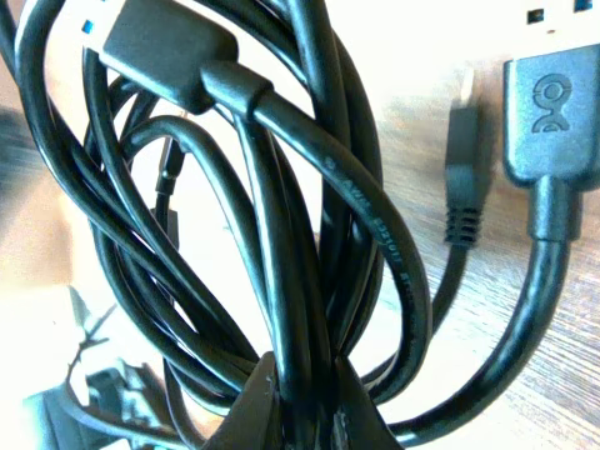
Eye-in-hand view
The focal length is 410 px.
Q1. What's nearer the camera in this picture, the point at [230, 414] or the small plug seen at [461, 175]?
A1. point at [230, 414]

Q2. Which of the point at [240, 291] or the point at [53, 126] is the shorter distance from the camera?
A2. point at [53, 126]

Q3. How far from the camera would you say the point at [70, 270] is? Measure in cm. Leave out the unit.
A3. 84.3

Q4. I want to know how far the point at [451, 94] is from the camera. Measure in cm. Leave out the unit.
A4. 13.7

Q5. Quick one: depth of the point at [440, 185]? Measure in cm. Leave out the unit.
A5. 14.8

